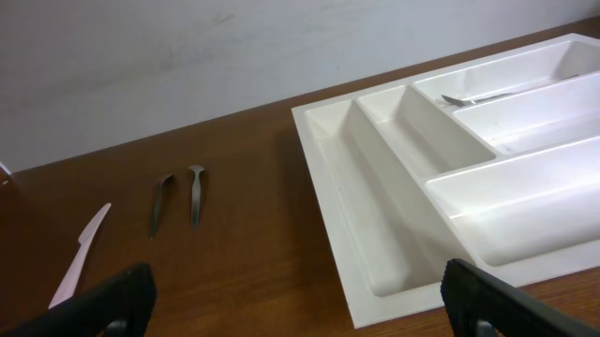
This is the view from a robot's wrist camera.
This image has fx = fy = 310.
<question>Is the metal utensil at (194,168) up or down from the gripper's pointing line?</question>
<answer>down</answer>
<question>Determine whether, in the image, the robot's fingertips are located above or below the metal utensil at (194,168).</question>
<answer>below</answer>
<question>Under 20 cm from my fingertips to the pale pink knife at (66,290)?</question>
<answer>no</answer>
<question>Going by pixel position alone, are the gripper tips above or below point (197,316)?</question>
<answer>above</answer>
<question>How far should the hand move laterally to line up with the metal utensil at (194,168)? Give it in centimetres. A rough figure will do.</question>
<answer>17 cm left</answer>
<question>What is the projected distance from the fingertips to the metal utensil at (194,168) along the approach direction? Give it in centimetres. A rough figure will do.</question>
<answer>36 cm</answer>
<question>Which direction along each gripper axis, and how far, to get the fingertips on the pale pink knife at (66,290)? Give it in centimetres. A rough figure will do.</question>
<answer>26 cm left, 19 cm down, 17 cm forward</answer>
